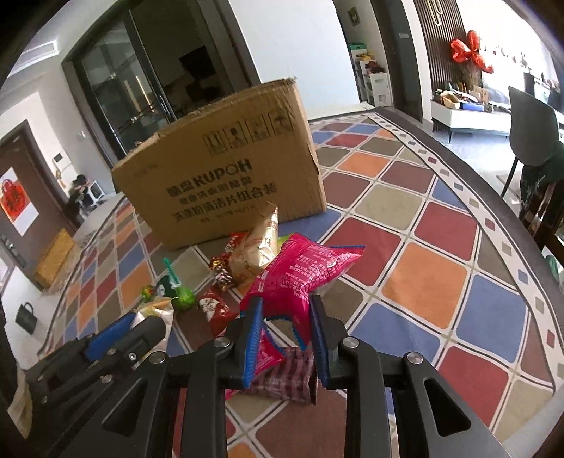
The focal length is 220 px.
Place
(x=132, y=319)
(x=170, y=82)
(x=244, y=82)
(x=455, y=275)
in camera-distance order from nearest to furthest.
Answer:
(x=132, y=319)
(x=455, y=275)
(x=244, y=82)
(x=170, y=82)

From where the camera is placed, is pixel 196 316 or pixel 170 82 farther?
pixel 170 82

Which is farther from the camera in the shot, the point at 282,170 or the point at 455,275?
the point at 282,170

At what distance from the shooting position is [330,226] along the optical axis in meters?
0.235

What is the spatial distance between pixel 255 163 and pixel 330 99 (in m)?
1.353

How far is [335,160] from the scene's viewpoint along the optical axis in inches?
13.22

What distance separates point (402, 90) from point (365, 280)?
11.977 ft

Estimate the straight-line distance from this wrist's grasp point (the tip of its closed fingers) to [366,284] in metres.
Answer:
0.082

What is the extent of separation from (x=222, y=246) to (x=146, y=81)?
6.329ft

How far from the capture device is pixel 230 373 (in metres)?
0.063

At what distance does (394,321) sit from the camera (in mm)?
145

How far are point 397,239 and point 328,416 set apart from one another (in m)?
0.170

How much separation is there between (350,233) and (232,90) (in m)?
1.634

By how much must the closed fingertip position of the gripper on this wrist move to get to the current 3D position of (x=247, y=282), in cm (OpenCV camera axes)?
(-3.5, -0.1, 6.3)

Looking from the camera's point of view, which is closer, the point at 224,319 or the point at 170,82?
the point at 224,319

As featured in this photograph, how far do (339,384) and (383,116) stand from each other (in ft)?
1.900

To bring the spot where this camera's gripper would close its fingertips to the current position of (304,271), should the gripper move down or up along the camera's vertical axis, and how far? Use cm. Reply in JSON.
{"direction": "up", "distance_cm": 2.1}

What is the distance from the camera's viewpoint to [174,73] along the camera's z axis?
2380 mm

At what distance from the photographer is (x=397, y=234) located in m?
0.200

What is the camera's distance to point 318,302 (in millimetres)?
106

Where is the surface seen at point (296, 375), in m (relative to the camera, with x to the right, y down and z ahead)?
(0.008, 0.093, 0.133)

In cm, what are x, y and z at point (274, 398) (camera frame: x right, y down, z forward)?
(-0.8, 11.4, 12.9)

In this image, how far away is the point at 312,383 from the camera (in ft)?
0.415

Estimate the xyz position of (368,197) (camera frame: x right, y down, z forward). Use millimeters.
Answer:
(103, -55, 249)

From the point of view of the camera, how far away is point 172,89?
2.591 metres

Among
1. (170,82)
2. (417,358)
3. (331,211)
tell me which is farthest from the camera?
(170,82)

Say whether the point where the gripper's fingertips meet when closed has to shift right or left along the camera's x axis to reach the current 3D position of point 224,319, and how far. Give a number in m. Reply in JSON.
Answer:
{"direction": "left", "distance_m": 0.053}
